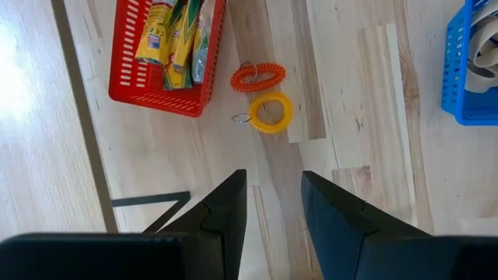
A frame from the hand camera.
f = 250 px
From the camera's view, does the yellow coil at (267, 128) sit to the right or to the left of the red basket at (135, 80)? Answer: right
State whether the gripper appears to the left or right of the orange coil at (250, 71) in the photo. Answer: right
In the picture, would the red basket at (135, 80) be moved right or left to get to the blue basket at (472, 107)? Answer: right
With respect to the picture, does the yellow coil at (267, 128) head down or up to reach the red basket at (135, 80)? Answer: up
